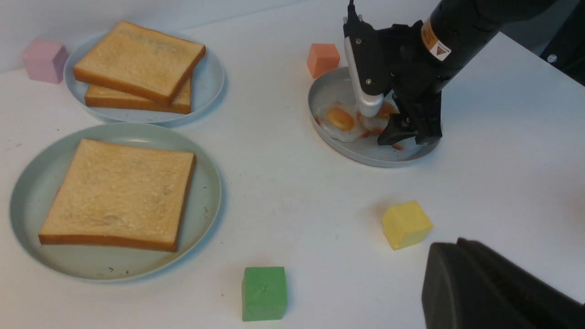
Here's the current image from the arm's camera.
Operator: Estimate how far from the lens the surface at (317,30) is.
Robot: 70.5 centimeters.
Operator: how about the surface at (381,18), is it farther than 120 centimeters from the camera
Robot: No.
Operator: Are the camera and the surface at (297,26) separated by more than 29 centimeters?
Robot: Yes.
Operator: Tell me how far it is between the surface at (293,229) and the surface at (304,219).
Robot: 2.0 centimeters.
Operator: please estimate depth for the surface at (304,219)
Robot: 45.4 centimeters.
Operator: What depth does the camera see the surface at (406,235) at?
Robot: 41.6 centimeters.
